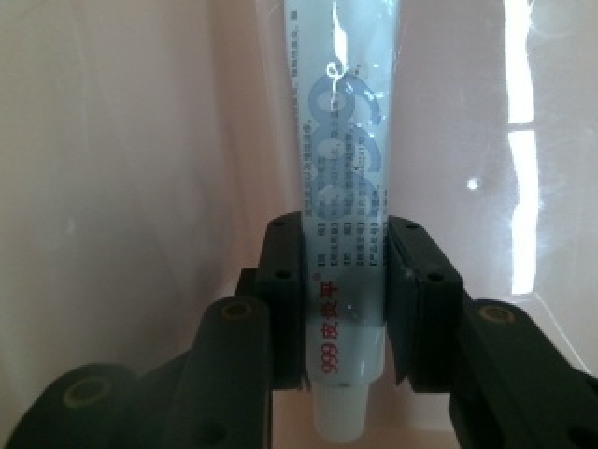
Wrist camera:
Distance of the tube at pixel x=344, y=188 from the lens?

86 mm

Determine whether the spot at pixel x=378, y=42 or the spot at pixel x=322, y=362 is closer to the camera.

the spot at pixel x=378, y=42

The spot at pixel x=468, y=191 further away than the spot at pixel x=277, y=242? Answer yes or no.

yes

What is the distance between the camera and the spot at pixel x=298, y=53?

79 mm

